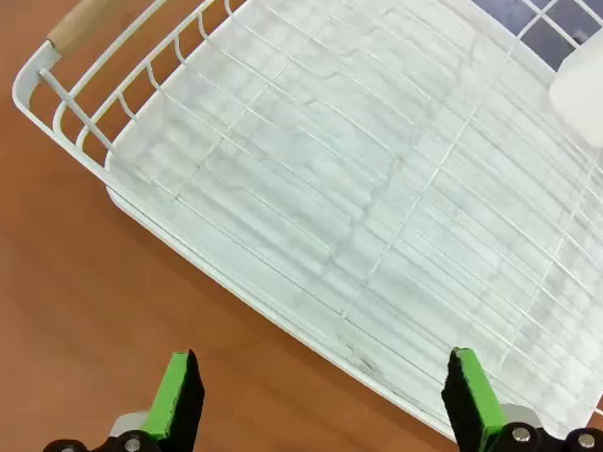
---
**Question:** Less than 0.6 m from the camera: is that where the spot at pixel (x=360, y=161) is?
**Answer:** Yes

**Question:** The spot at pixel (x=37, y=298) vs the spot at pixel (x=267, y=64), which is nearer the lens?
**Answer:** The spot at pixel (x=37, y=298)

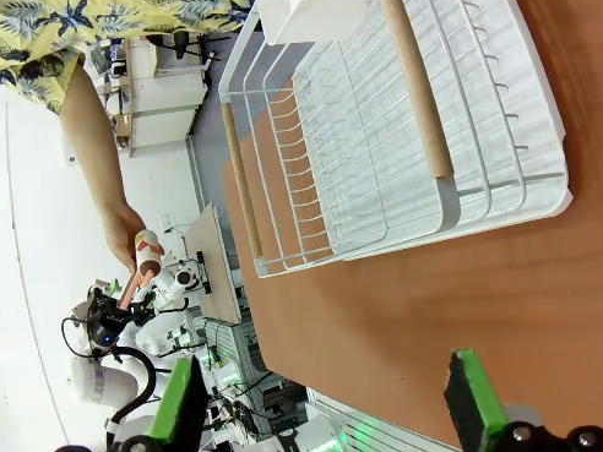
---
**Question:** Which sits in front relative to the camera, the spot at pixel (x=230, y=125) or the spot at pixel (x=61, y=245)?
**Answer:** The spot at pixel (x=230, y=125)

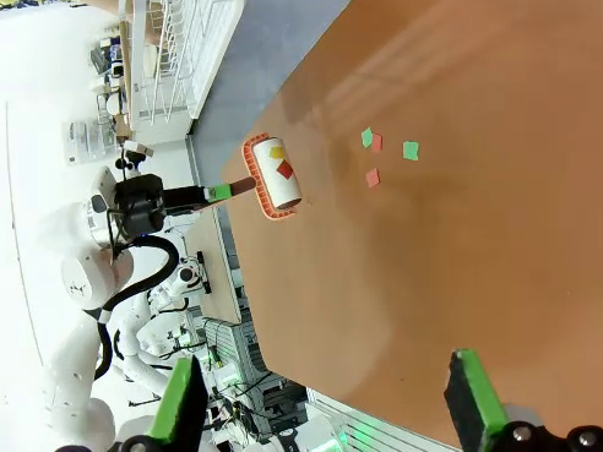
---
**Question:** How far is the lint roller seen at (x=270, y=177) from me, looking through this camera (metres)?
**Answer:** 0.664 m

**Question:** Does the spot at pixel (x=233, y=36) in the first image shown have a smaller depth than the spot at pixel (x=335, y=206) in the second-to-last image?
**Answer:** Yes

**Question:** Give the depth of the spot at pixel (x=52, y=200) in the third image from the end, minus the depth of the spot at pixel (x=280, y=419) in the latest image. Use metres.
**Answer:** -2.047 m

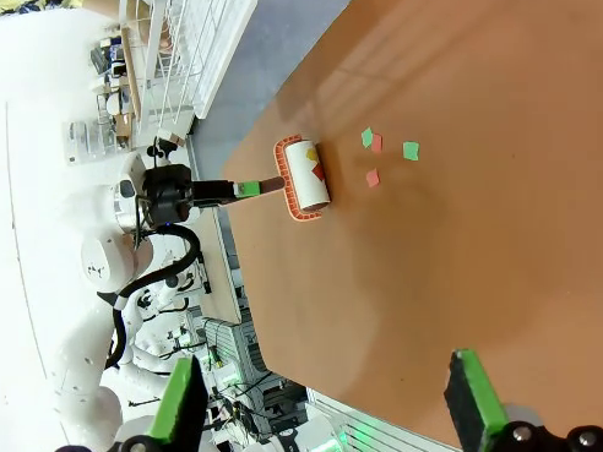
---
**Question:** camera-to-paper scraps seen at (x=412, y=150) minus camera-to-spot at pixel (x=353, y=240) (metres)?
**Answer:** -0.162 m

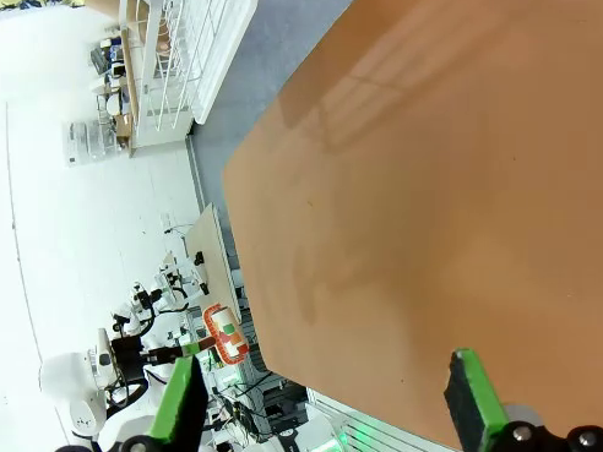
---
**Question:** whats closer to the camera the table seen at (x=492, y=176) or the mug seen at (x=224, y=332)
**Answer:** The table

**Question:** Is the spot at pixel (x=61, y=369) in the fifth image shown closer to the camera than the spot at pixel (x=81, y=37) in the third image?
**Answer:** Yes

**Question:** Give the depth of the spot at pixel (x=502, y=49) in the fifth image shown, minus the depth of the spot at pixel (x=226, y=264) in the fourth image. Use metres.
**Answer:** -1.897 m

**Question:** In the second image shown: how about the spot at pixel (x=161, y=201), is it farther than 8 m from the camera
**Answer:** No

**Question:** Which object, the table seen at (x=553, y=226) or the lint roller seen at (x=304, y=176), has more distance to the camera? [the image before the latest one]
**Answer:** The lint roller

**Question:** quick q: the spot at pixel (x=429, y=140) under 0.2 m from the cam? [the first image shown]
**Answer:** No

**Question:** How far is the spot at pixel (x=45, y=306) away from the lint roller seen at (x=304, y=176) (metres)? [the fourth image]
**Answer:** 4.809 m

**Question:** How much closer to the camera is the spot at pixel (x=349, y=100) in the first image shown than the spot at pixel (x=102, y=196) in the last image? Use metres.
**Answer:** 4.581 m

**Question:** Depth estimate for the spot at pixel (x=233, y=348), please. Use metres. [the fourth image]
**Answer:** 2.420 m

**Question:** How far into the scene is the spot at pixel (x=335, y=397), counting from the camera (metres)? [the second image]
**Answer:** 0.809 m

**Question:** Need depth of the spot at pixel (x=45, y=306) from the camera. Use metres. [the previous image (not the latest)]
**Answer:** 4.389 m

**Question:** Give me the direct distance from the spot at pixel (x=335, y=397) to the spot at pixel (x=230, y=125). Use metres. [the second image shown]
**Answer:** 0.533 m

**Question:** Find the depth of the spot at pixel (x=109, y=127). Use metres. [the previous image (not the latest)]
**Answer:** 4.958 m

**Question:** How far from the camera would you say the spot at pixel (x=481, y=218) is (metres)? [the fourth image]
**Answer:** 0.408 m

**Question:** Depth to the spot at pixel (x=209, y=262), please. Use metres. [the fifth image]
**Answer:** 2.557 m

